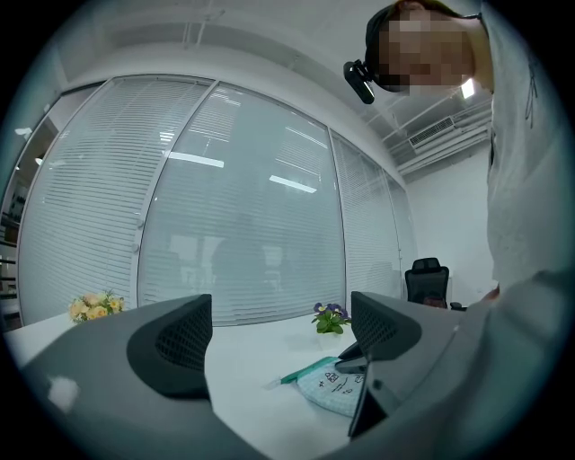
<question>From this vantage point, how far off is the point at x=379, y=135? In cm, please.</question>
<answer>That's 205.8 cm.</answer>
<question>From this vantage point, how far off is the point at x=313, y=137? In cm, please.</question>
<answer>The depth is 99.6 cm.</answer>
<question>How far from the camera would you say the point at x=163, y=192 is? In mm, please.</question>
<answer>442 mm.</answer>
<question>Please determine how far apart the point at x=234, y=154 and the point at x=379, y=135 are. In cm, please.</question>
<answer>Close to 291.7 cm.</answer>
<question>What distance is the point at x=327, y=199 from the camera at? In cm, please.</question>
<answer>About 89.3 cm from the camera.</answer>
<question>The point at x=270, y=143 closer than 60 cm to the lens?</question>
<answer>no</answer>
